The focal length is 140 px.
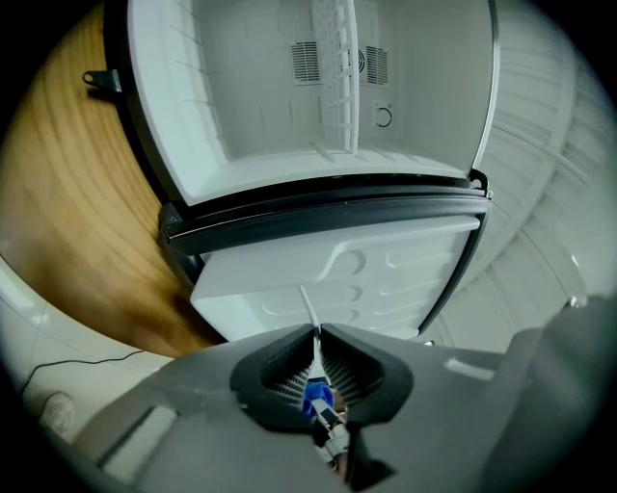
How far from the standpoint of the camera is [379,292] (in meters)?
0.211

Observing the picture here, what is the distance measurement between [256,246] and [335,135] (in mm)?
228

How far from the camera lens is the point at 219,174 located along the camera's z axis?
17.6 centimetres

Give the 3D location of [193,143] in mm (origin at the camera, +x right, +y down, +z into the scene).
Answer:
(-160, -142, 135)

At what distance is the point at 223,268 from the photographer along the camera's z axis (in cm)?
12.1

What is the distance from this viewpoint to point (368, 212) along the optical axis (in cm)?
13.0

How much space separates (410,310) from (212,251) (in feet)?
1.177

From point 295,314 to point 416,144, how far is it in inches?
16.08

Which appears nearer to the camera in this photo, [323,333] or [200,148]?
[323,333]

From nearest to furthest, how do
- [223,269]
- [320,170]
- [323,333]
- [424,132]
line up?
[323,333]
[223,269]
[320,170]
[424,132]

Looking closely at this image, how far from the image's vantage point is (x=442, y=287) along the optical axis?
23.6 cm

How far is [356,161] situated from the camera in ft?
0.512

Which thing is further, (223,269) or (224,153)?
(224,153)

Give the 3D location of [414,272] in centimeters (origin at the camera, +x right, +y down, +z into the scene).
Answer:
(15.5, 3.4, 19.7)

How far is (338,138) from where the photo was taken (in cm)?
19.6

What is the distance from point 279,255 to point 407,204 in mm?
135

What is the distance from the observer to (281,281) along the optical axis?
102 millimetres
